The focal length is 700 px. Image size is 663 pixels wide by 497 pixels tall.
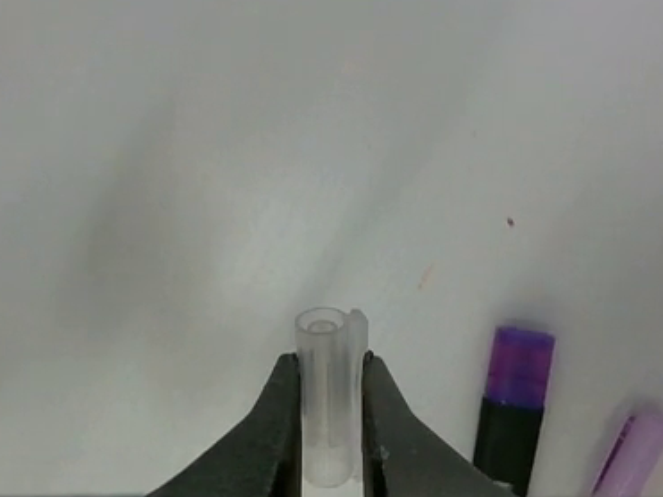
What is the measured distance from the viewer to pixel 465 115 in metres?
0.319

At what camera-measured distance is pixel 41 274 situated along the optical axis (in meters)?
0.345

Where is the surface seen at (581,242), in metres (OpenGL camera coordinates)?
(0.112, 0.003, -0.311)

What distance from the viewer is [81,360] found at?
1.121 feet

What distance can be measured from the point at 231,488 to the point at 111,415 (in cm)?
28.2

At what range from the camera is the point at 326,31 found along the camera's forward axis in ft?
1.077

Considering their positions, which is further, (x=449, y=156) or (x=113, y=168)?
(x=113, y=168)

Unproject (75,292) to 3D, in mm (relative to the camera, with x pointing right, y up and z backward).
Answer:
(-125, -22, -342)

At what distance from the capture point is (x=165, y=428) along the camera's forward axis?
335mm

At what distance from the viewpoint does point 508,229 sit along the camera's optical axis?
0.316m

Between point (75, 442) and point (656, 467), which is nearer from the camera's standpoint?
point (656, 467)

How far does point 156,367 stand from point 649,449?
22.6 cm

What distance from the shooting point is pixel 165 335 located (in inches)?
13.22

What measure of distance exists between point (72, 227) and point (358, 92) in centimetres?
15.3

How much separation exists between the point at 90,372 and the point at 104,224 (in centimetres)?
7.3

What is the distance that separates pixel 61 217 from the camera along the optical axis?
344 mm
